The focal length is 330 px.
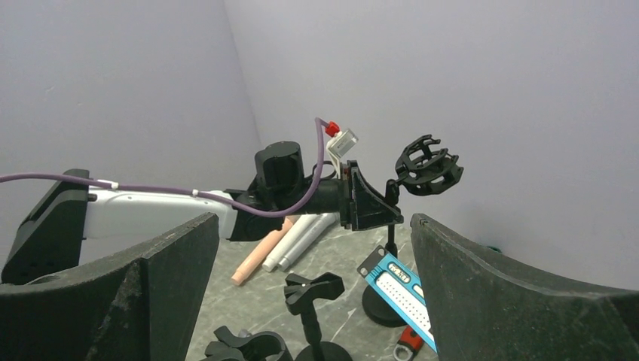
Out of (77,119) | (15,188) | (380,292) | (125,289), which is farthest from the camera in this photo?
(77,119)

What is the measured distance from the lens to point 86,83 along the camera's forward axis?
0.671 meters

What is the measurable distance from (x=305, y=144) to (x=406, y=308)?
26.20 inches

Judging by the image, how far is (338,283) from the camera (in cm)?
42.9

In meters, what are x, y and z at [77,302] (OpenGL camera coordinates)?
(-0.051, -0.026, -0.067)

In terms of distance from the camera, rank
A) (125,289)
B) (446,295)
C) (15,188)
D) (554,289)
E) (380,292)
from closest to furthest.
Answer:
(554,289) < (125,289) < (446,295) < (380,292) < (15,188)

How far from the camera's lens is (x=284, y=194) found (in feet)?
1.649

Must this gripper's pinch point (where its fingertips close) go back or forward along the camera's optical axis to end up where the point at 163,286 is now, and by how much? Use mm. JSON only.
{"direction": "back", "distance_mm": 49}

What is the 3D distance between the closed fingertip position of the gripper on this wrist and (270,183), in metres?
0.345

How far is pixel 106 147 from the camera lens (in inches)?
28.57

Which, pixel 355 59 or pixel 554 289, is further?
pixel 355 59

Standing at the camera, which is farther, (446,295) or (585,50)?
(585,50)

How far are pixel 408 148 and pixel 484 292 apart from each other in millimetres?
466

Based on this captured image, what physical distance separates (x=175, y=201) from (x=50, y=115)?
44.0cm

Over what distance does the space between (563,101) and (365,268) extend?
0.416 metres

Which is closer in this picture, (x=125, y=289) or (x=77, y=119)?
(x=125, y=289)

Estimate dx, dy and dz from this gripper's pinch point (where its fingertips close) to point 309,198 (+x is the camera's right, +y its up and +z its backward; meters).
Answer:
(-0.019, -0.011, -0.346)

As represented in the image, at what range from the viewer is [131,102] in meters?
0.747

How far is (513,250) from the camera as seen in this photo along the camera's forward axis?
684 mm

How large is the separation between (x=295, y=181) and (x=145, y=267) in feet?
1.333

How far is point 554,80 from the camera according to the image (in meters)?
0.506

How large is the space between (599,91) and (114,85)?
90.4 centimetres

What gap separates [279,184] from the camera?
1.606 ft

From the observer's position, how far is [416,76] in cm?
64.5

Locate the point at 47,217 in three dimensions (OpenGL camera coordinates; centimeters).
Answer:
(-28.7, -4.0, -33.4)

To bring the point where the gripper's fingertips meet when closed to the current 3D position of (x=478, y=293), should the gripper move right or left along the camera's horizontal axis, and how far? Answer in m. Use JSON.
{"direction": "right", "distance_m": 0.044}

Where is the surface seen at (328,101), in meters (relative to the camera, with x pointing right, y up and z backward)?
(0.009, 0.194, -0.815)
